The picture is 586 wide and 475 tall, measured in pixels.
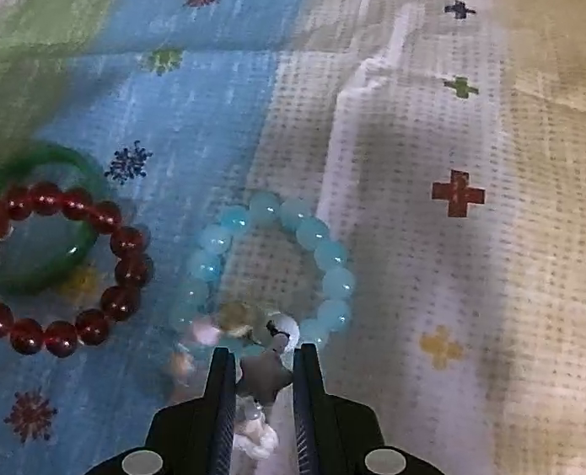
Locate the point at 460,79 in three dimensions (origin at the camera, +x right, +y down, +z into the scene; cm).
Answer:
(7.5, -7.0, 21.6)

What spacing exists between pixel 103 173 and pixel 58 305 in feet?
0.203

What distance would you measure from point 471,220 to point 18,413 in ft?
0.609

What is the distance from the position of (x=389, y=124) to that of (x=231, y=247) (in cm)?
8.2

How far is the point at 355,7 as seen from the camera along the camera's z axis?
0.245 metres

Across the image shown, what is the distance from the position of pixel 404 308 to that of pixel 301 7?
16.5 centimetres

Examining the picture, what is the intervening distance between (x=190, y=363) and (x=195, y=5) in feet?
0.632

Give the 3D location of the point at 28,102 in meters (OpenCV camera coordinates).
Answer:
(-0.140, -0.072, 0.243)

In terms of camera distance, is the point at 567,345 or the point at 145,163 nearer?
the point at 567,345

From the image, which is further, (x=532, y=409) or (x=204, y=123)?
(x=204, y=123)

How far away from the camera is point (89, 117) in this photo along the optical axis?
23.2 cm

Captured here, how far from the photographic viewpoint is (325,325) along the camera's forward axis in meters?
0.173

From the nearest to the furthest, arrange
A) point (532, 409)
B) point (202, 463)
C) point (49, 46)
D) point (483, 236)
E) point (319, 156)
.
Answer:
point (202, 463), point (532, 409), point (483, 236), point (319, 156), point (49, 46)

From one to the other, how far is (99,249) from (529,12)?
243 millimetres

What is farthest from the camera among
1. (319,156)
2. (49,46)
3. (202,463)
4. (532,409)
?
(49,46)

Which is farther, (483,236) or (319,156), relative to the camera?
(319,156)

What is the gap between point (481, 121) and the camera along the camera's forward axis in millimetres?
204

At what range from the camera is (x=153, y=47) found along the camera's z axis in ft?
0.814

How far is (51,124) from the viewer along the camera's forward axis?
0.768ft

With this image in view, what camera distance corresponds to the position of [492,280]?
6.88 inches

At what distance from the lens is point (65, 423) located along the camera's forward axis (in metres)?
0.167

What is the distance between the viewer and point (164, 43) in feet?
0.815

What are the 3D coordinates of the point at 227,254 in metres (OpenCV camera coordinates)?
(-0.024, 0.006, 0.190)
